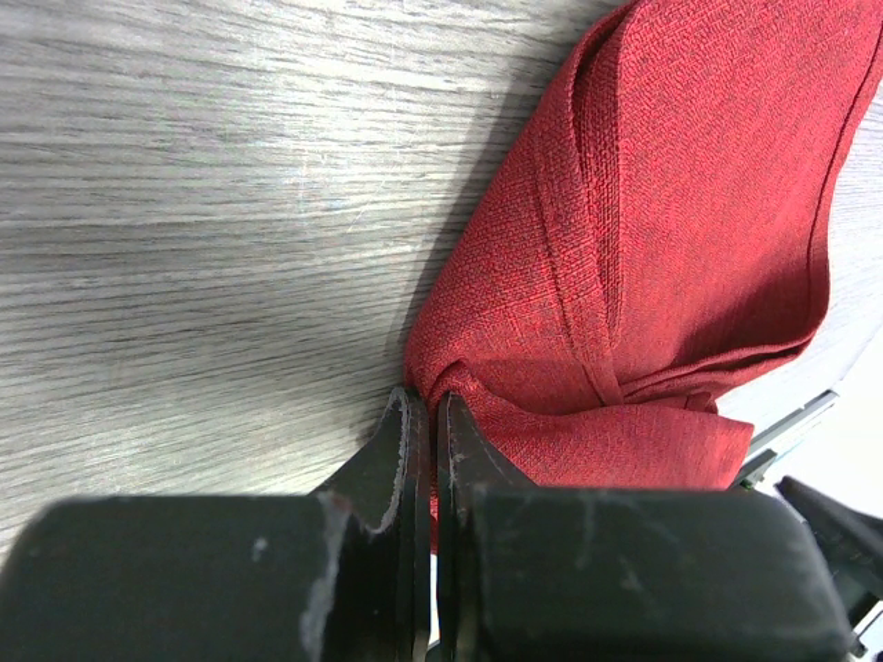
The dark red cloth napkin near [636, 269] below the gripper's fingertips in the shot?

no

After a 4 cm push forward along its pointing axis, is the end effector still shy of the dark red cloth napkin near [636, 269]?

yes

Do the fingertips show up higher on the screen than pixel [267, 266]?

no

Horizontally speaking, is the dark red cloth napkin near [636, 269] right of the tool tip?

yes

